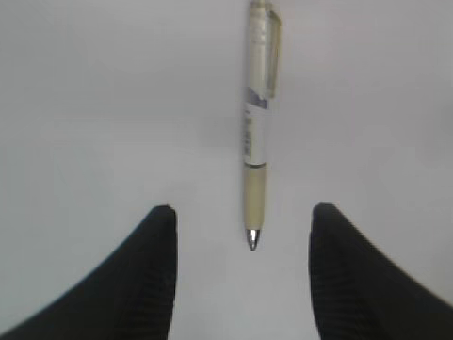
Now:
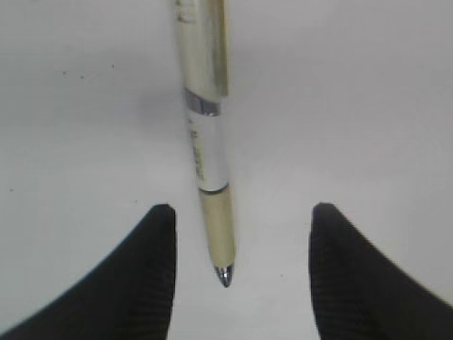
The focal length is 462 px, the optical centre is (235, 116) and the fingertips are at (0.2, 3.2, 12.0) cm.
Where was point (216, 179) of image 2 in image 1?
[259, 156]
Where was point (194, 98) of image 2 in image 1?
[252, 94]
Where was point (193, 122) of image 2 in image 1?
[249, 112]
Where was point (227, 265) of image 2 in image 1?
[257, 228]
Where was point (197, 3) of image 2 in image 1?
[266, 32]
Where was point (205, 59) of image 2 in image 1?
[265, 70]
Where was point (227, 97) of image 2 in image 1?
[274, 99]
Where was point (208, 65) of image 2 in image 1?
[265, 74]
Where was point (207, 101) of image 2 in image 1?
[261, 98]
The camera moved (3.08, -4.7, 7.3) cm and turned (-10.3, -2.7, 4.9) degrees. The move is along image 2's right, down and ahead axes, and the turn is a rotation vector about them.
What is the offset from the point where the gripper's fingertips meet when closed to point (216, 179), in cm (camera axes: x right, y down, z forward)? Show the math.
In image 1: (259, 156)
Lens distortion: small
Without the rotation = (259, 156) rotated by (10.3, 2.7, -4.9) degrees = (281, 70)
Shift in y = 70 - 179 = -109 px
Pixels from centre = 70 - 116 = -46 px
Depth = (focal length * move down - pixels from centre * move ahead) / shift = (462 * (-4.7) - (-46) * 7.3) / (-109) = (-2171.4 - (-335.8)) / (-109) = -1835.6 / (-109) = 16.8 cm
Right of the camera = (x - centre x) * depth / focal length = (216 - 235) * 16.8 / 462 = -0.7 cm
Down from the camera = (y - centre y) * depth / focal length = (179 - 116) * 16.8 / 462 = 2.3 cm
From the fingertips = (right, down, depth) - fingertips = (-0.7, 2.3, 16.8) - (0.2, 3.2, 12.0) = (-0.9, -0.9, 4.8) cm
Would the fingertips close on that exact spot? no
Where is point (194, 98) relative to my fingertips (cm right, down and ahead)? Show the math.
In image 1: (252, 94)
Lens distortion: small
Without the rotation = (252, 94) rotated by (10.3, 2.7, -4.9) degrees = (269, 7)
Shift in y = 7 - 98 = -91 px
Pixels from centre = 7 - 116 = -109 px
Depth = (focal length * move down - pixels from centre * move ahead) / shift = (462 * (-4.7) - (-109) * 7.3) / (-91) = (-2171.4 - (-795.7)) / (-91) = -1375.7 / (-91) = 15.1 cm
Right of the camera = (x - centre x) * depth / focal length = (194 - 235) * 15.1 / 462 = -1.3 cm
Down from the camera = (y - centre y) * depth / focal length = (98 - 116) * 15.1 / 462 = -0.6 cm
From the fingertips = (right, down, depth) - fingertips = (-1.3, -0.6, 15.1) - (0.2, 3.2, 12.0) = (-1.5, -3.8, 3.1) cm
Would the fingertips close on that exact spot? no
